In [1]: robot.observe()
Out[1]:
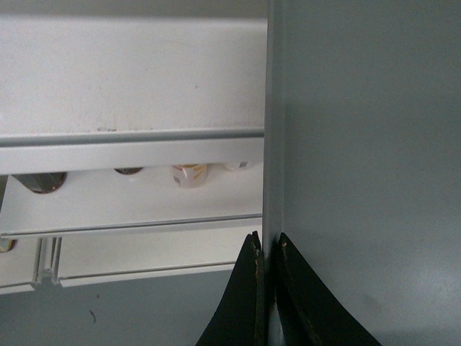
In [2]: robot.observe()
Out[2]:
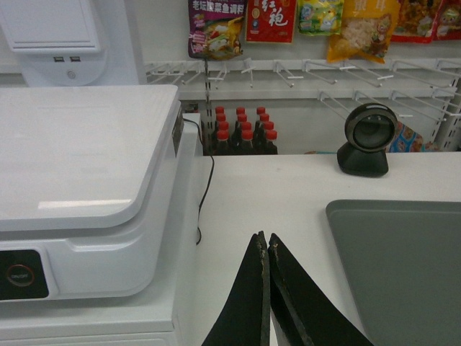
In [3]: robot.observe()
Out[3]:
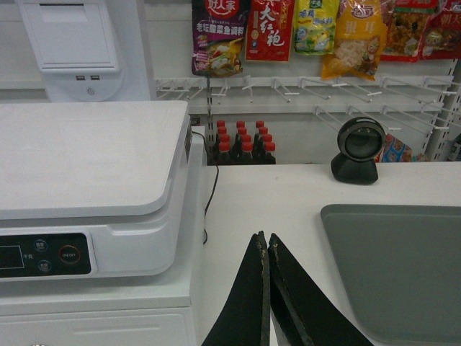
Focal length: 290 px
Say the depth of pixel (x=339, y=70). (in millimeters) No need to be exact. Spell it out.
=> Nine hundred ninety-eight millimetres
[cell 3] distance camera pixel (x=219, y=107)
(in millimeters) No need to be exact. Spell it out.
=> One thousand seventy-seven millimetres
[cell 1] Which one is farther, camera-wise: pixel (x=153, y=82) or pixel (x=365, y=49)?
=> Pixel (x=153, y=82)
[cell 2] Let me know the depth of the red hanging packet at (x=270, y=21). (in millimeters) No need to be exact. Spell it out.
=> Eight hundred seventy-two millimetres
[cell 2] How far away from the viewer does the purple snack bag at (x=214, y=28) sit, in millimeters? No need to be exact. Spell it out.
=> Eight hundred sixty millimetres
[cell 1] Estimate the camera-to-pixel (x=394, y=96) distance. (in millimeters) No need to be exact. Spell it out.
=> One hundred twenty-three millimetres
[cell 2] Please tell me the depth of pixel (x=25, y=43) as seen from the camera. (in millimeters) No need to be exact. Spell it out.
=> Four hundred twenty-two millimetres
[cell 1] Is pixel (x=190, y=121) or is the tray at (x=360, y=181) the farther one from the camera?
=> Pixel (x=190, y=121)
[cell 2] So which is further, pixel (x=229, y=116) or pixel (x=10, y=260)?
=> Pixel (x=229, y=116)
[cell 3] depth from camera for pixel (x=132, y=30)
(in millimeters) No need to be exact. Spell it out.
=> Four hundred eighty-six millimetres
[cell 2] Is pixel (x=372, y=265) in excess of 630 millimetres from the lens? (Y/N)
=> N
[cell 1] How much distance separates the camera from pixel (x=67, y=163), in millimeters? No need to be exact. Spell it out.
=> Two hundred forty-one millimetres
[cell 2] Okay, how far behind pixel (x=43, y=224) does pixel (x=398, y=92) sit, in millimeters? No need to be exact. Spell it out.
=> Eight hundred sixty-seven millimetres
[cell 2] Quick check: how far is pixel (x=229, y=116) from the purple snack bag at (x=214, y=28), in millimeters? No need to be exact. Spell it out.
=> Two hundred eighty-five millimetres
